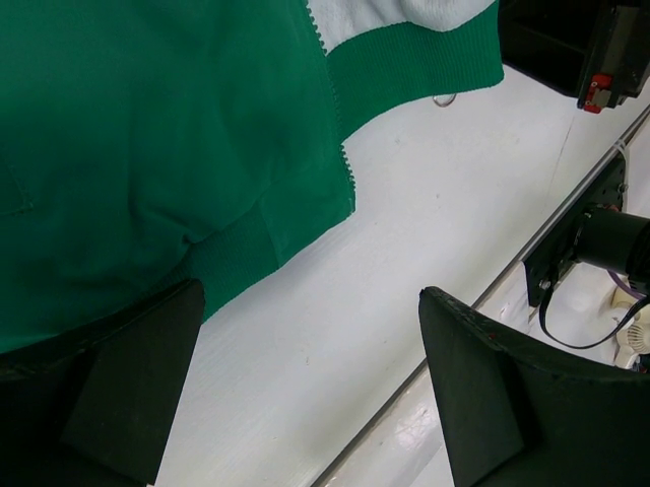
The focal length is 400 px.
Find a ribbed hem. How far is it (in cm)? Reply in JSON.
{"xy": [391, 66], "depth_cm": 20.0}
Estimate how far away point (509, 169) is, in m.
0.333
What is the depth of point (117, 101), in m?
0.122
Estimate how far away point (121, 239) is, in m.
0.128
